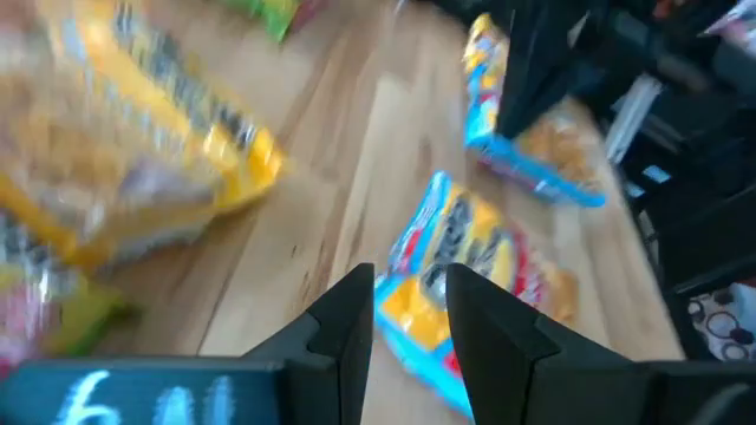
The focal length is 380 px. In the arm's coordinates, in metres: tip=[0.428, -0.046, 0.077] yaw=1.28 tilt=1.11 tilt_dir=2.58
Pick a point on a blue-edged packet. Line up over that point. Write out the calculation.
Blue-edged packet: pixel (484, 253)
Where the gripper would land: (312, 370)
Gap right in the image ≈ 0.077 m
Gap up in the image ≈ 0.063 m
Image right, in the arm's axes = (cos(yaw), sin(yaw)) = (cos(1.28), sin(1.28)) = (0.287, 0.958)
Image up, in the arm's axes = (-sin(yaw), cos(yaw)) = (-0.958, 0.287)
Move = gap right * image right + gap up * image up = 0.077 * (0.287, 0.958) + 0.063 * (-0.958, 0.287) = (-0.038, 0.092) m
New position = tip + move = (0.428, -0.046) + (-0.038, 0.092) = (0.390, 0.046) m
Distance to move = sqrt((-0.038)^2 + 0.092^2) = 0.100 m
Lined up before the move (within 0.02 m)? 0.100 >= 0.02, so no
